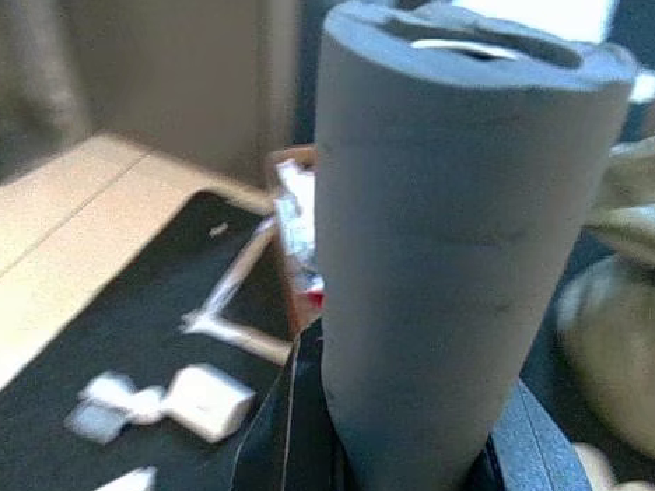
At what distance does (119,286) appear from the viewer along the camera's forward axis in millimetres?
1039

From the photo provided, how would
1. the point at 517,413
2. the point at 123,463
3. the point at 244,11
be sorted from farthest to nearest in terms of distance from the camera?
the point at 244,11 → the point at 123,463 → the point at 517,413

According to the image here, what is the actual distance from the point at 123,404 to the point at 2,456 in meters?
0.178

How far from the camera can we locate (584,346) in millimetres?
894

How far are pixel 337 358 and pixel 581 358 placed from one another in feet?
3.132

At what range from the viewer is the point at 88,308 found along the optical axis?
1.002 meters

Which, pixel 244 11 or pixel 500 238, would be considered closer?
pixel 500 238

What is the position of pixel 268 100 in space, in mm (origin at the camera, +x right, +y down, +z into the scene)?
(-109, -267, 1050)

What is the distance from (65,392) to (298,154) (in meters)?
0.561

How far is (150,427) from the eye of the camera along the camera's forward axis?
85.2 cm

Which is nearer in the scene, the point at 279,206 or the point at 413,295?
the point at 413,295

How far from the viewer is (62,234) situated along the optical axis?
3.656ft

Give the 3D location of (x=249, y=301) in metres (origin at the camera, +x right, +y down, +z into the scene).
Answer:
(-0.141, 0.103, 1.035)

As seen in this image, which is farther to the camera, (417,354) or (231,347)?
(231,347)

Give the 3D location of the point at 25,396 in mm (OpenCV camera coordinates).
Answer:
(-468, 235, 880)

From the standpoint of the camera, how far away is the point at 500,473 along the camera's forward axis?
6.7 cm

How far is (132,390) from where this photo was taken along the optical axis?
893 millimetres

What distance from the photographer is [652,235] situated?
72.2 cm

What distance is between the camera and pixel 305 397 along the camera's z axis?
0.074 meters

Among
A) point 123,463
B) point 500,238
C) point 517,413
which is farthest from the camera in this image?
point 123,463

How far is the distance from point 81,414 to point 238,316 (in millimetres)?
292

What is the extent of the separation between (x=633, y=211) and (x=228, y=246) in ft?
2.345

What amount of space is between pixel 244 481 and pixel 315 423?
1.1 cm
